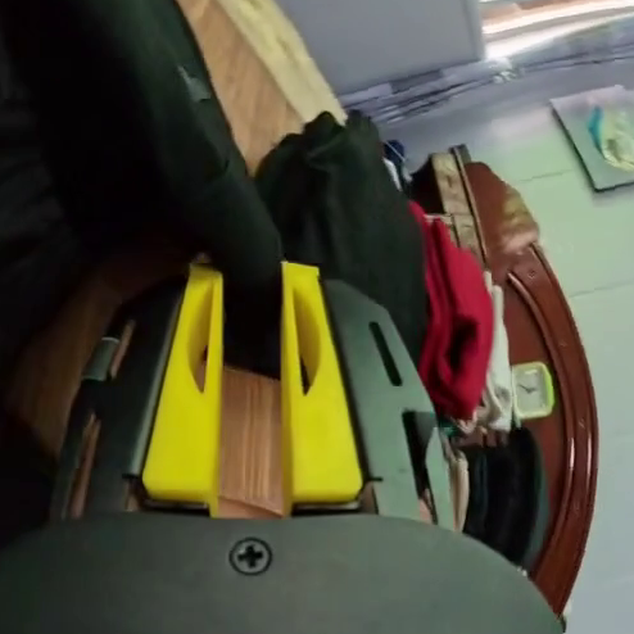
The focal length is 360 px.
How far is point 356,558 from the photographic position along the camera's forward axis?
0.053 meters

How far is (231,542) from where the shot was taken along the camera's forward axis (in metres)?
0.052

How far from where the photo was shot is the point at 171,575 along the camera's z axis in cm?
4.6

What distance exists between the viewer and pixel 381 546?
0.181ft

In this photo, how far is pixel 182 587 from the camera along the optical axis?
0.045 meters

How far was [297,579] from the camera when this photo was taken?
49 mm

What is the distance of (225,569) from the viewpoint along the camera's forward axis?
49 millimetres

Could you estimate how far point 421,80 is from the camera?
209.7 cm

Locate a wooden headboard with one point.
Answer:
(573, 417)
